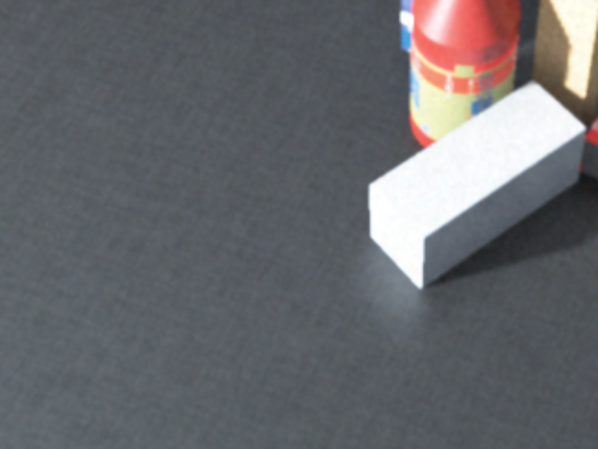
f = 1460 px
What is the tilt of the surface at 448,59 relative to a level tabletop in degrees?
about 90 degrees
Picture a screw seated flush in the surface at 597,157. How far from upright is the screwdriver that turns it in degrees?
about 90 degrees
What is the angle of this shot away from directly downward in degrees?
about 34 degrees
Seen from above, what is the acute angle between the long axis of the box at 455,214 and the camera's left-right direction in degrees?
about 36 degrees
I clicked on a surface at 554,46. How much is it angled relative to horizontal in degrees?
about 90 degrees
